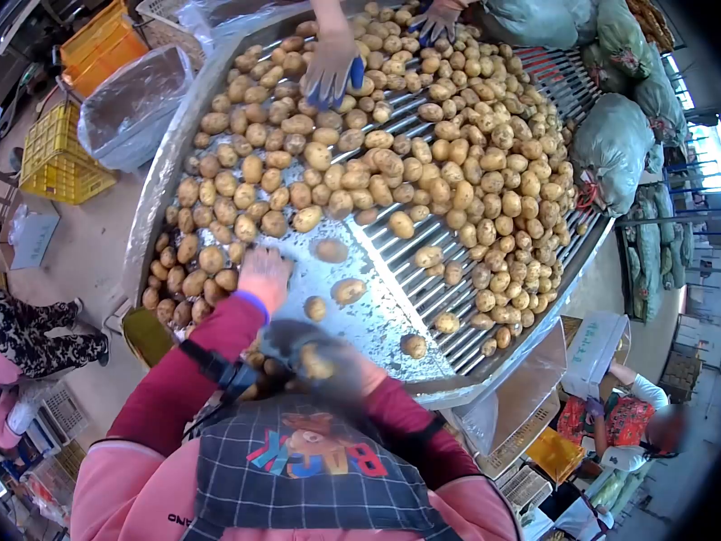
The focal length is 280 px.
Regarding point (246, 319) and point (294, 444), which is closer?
point (294, 444)

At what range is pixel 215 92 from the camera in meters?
0.407

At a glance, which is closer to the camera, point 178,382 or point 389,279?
point 178,382

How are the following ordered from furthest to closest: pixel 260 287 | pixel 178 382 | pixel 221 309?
pixel 260 287, pixel 221 309, pixel 178 382

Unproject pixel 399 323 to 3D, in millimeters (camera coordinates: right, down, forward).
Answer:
(81, 109, 563)

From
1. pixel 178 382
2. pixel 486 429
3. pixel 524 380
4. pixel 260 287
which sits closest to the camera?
pixel 178 382

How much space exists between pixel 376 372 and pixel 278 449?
0.229 meters

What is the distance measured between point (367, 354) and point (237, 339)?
0.958 ft

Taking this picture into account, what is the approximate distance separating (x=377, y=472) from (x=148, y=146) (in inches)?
38.67

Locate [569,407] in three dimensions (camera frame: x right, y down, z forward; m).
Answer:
(1.164, 0.744, 1.049)

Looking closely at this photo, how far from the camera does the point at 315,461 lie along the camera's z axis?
0.222 meters

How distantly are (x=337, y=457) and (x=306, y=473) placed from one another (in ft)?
0.123

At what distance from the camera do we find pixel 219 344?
1.065ft

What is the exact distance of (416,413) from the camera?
394 millimetres

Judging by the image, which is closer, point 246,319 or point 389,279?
point 246,319

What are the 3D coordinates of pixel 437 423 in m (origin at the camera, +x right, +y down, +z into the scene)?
(0.126, 0.241, 0.379)

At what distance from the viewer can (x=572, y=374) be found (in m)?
0.990

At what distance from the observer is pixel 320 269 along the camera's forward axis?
526 mm

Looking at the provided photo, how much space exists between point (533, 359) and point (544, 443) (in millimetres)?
1261

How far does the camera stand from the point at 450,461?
0.316 meters

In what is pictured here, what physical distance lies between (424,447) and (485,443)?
0.410 metres

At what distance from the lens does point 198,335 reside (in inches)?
12.58

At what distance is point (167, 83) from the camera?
659 millimetres
